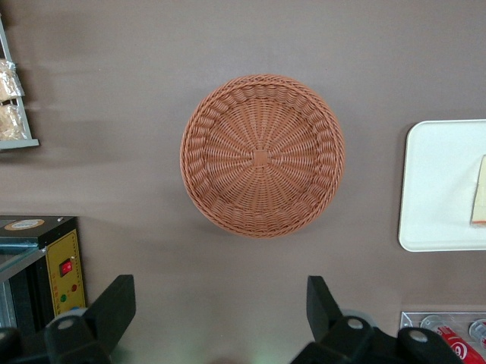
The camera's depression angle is 79 deg.
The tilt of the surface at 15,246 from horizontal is 19 deg.
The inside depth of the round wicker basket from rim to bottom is 5 cm.
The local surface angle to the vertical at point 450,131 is 89 deg.
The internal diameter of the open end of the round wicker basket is 28 cm.
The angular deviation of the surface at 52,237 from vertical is 1 deg.
